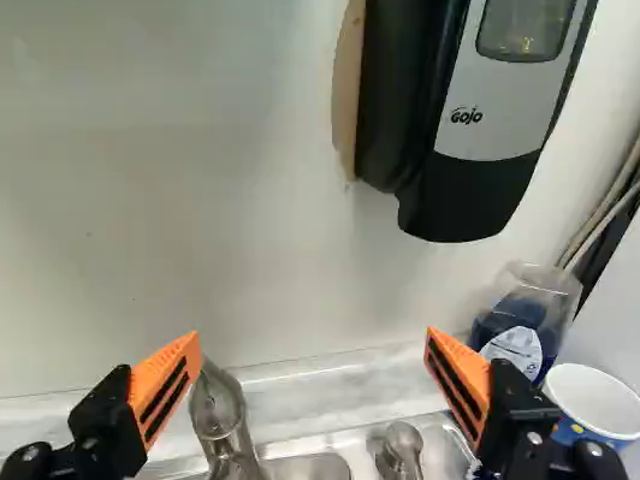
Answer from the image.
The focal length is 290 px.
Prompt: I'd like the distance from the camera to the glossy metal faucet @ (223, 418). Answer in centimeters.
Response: 22.6

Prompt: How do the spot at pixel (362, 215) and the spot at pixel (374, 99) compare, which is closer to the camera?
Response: spot at pixel (374, 99)

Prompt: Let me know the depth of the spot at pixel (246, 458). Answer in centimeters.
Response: 25.0

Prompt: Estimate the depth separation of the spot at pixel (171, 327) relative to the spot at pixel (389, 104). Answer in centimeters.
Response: 10.6

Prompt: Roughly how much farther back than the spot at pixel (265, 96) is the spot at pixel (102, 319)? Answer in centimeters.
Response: 5.4

